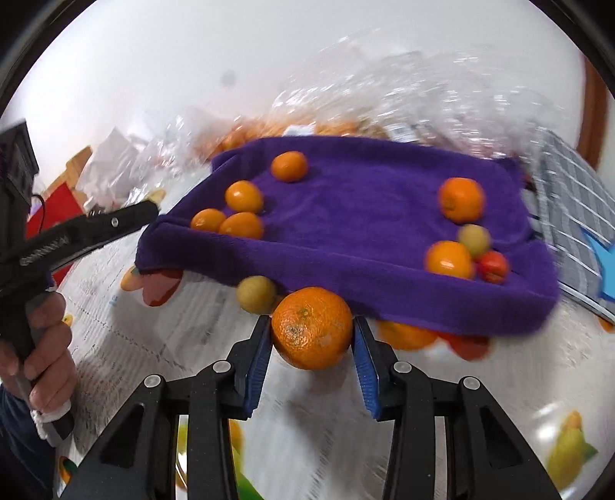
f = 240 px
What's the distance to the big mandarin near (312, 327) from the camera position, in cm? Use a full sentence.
The distance between the lens and the big mandarin near (312, 327) is 9.9 cm.
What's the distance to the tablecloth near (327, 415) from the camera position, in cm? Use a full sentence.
The distance between the lens and the tablecloth near (327, 415) is 10.7 cm.
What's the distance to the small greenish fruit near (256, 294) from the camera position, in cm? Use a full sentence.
The distance between the lens and the small greenish fruit near (256, 294) is 14.4 cm.
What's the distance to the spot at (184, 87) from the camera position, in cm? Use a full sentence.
The distance between the lens and the spot at (184, 87) is 37.9 cm.
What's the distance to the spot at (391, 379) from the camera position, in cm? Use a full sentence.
The distance between the lens and the spot at (391, 379) is 7.3 cm.
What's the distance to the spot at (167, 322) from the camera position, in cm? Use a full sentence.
The distance between the lens and the spot at (167, 322) is 15.6 cm.
